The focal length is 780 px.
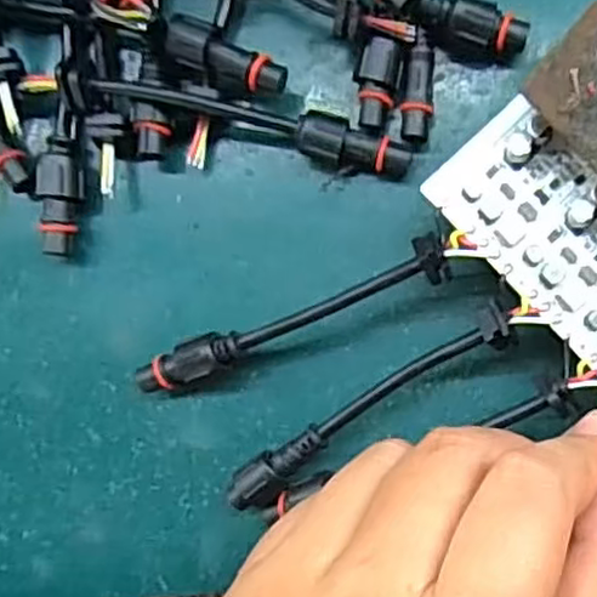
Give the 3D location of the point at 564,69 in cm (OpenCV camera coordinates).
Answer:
(6.4, -5.4, 18.8)

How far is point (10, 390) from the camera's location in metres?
0.254

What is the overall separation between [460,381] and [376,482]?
0.069 metres

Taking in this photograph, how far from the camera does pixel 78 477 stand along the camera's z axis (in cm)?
24.9

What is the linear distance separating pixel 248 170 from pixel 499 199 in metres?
0.077

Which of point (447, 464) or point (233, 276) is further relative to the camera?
point (233, 276)

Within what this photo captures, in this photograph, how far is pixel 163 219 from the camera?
252mm

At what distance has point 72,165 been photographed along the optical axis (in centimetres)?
24.8

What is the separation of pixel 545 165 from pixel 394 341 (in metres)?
0.066

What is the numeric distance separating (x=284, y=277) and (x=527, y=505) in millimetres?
119

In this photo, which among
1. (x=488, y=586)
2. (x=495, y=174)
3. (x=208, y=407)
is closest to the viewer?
(x=488, y=586)

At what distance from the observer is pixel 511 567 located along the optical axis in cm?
13.7

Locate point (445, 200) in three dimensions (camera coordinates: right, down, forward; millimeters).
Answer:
(40, -26, 210)

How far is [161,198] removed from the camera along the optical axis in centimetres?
25.5

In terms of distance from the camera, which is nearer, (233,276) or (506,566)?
(506,566)

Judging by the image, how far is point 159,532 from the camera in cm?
24.1

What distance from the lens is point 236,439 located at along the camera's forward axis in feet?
0.786

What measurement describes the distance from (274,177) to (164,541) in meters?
0.114

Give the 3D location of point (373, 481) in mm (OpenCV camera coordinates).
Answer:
(17, 40, 170)

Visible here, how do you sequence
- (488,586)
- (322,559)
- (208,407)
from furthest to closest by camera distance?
(208,407) > (322,559) > (488,586)

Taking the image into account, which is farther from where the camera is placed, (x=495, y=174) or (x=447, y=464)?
(x=495, y=174)

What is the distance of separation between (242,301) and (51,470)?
0.254 ft

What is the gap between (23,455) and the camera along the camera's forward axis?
25.3cm
